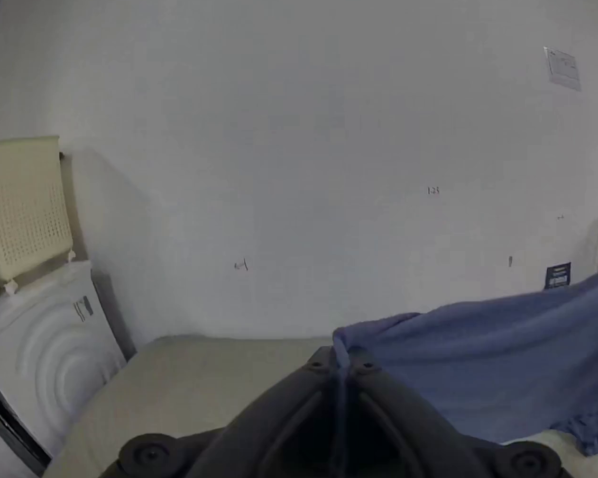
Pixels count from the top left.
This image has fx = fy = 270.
Measured from the camera, the spot at x=268, y=334 is 93.5cm away.
Comparing the spot at x=154, y=395 with the spot at x=429, y=220, the nearer to the camera is the spot at x=154, y=395.
The distance between the lens and the spot at x=244, y=121 is 76.4cm.
The distance from the spot at x=519, y=168 to the spot at x=244, y=121 is 93.4cm.
